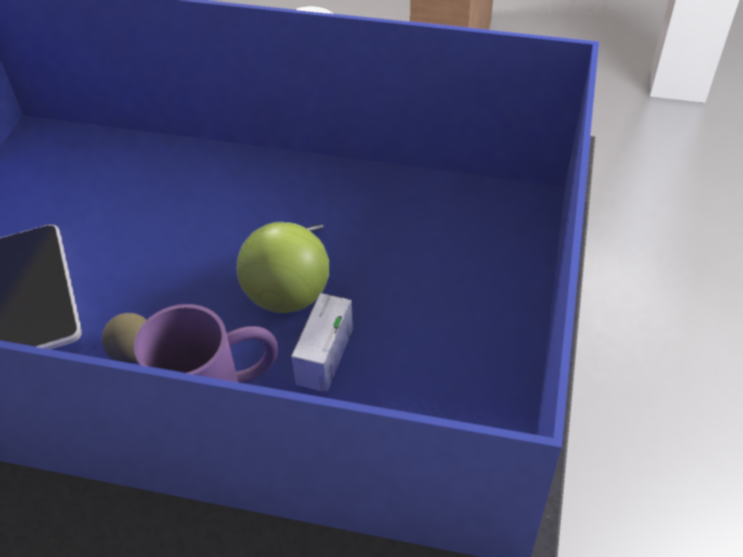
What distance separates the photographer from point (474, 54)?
787mm

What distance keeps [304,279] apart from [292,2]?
6.594 feet

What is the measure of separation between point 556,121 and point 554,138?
0.84 inches

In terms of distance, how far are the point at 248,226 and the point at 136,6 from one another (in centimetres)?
23.1

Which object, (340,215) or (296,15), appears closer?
(296,15)

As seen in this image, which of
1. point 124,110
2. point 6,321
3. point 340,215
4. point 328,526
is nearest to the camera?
point 328,526

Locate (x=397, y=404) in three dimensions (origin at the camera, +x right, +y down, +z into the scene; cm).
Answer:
(2.1, 10.3, 72.1)

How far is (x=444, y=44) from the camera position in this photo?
2.578 feet

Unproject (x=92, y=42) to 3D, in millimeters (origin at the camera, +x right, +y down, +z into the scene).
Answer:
(-275, -233, 873)

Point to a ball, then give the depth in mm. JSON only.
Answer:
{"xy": [122, 337], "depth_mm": 723}

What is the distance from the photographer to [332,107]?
2.850ft

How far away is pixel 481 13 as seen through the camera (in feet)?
6.96

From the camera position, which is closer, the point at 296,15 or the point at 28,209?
the point at 296,15

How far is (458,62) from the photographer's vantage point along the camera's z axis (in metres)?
0.80

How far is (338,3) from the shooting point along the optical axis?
2560 mm

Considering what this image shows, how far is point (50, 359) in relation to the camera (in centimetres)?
55.8

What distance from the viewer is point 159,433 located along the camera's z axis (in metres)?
0.60

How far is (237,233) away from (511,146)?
0.28m
